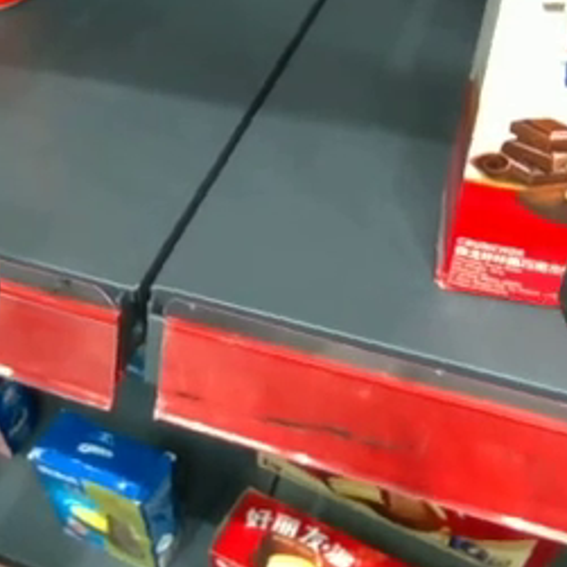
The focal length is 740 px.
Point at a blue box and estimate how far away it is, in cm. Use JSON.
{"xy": [107, 475], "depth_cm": 54.3}
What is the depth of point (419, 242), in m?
0.29
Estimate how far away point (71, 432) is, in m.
0.56
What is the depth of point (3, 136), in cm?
35.1
